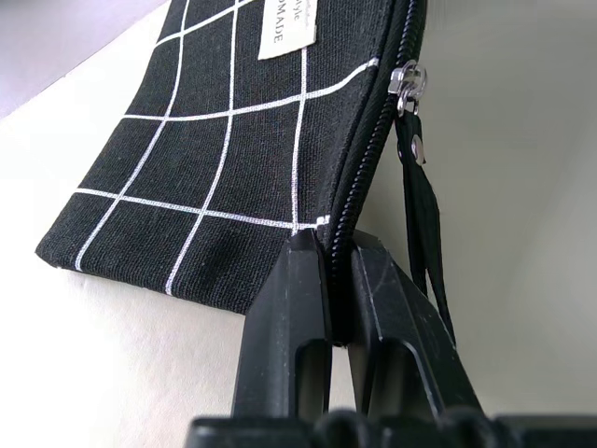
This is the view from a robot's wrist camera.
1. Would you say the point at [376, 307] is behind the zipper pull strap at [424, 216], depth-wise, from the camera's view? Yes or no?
no
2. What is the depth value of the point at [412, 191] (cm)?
8
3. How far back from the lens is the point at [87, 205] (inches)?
6
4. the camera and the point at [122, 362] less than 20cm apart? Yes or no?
yes
